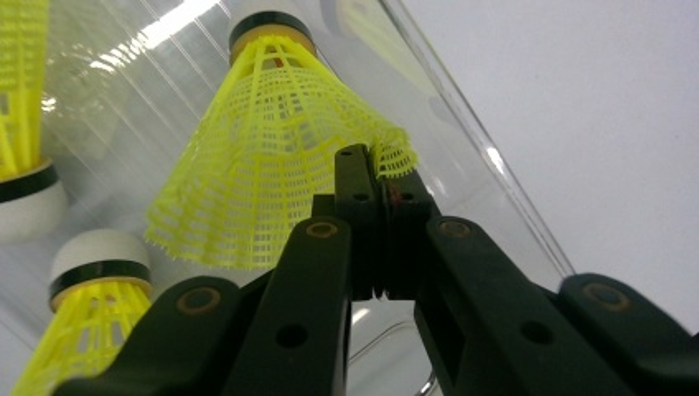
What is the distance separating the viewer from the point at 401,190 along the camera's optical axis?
89mm

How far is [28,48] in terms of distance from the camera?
95mm

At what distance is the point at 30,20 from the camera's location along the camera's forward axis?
9.4 cm

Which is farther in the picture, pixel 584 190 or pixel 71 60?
pixel 584 190

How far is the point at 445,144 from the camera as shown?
5.81 inches

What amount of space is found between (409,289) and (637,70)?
0.154 meters

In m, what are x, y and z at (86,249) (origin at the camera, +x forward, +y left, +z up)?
(0.109, 0.080, -0.016)

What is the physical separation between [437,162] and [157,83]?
11.0cm

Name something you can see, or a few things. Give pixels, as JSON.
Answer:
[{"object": "yellow mesh shuttlecock", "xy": [264, 141]}, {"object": "clear wall", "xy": [470, 131]}]

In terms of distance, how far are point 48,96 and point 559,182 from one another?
202mm

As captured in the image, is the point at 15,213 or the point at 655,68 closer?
the point at 15,213

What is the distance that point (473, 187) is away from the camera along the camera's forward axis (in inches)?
6.02

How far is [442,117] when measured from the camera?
0.146 meters

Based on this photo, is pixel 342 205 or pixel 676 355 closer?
pixel 676 355

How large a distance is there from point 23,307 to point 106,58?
0.096 m

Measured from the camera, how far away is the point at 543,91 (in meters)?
0.151

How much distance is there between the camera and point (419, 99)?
143mm

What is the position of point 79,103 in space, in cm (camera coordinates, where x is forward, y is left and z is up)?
(12.3, 9.4, 3.3)
